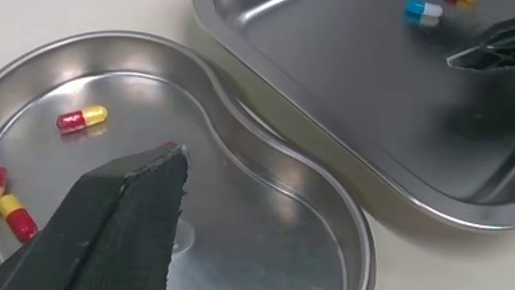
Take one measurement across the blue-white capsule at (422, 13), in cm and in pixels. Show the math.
Actual span ≈ 2.2 cm
Endpoints: (405, 10), (440, 17)
Span in pixels = √((440 − 405)² + (17 − 10)²) = 36 px
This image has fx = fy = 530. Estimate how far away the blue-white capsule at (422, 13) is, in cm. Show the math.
Depth = focal length × actual span / span in pixels = 530 × 2.2 / 36 = 32.4 cm
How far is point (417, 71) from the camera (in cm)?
29.1
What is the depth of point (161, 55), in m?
0.25
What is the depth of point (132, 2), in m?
0.29
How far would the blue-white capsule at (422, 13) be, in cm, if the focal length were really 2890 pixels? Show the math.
Depth = focal length × actual span / span in pixels = 2890 × 2.2 / 36 = 176.6 cm
